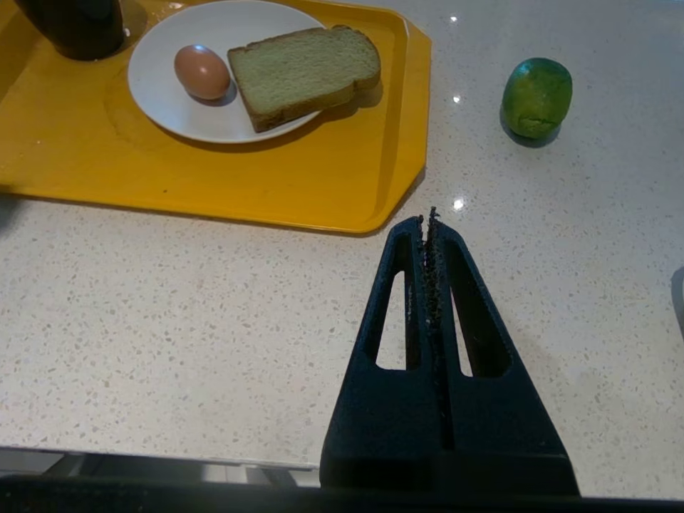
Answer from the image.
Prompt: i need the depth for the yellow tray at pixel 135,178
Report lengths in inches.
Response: Around 16.1 in.

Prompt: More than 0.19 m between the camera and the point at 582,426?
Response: Yes.

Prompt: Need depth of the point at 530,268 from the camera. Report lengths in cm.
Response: Around 35.5 cm.

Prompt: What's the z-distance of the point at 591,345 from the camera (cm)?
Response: Around 32.7 cm.

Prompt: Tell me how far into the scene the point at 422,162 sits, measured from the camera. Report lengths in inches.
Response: Around 14.9 in.

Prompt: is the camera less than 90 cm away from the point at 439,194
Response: Yes.

